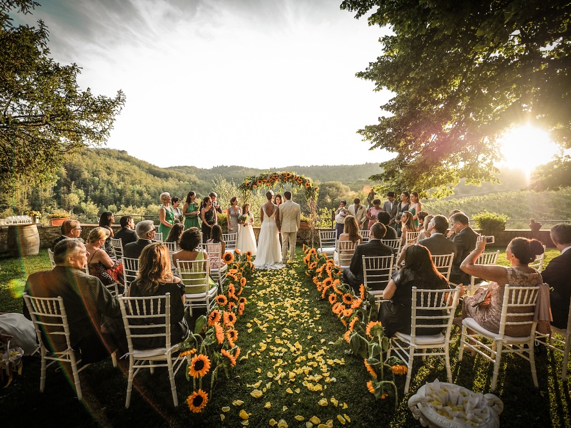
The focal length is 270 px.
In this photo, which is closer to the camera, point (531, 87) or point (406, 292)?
point (406, 292)

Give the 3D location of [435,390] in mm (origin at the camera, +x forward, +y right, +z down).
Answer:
(2114, 1179, 1392)

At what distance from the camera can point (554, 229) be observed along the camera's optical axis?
314 cm

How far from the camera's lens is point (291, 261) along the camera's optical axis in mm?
8169

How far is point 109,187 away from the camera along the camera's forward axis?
36.5 meters

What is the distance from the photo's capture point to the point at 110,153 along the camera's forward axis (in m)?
47.7

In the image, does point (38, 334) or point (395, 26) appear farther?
point (395, 26)

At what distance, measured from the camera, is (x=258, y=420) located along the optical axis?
234 centimetres

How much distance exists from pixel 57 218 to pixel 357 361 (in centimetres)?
1399

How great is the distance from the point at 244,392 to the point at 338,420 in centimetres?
95

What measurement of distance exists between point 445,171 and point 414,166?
173 cm

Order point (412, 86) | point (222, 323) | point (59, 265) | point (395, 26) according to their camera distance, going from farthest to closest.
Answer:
point (412, 86), point (395, 26), point (222, 323), point (59, 265)

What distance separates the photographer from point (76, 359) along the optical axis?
8.91 feet

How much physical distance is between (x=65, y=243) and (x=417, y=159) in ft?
31.5

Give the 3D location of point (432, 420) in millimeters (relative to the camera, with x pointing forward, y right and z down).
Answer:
(1929, 1057, 1487)

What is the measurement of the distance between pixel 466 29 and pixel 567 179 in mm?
5951

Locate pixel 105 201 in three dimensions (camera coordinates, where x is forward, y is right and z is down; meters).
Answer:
(34.81, -23.03, -1.58)

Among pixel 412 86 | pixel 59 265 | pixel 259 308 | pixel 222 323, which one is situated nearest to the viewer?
pixel 59 265

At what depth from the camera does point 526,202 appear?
31.1 metres

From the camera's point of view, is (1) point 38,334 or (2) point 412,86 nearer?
(1) point 38,334

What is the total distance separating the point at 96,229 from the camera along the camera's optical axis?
3.81 metres

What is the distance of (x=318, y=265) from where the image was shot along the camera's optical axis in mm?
5904

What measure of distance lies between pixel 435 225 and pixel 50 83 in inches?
367
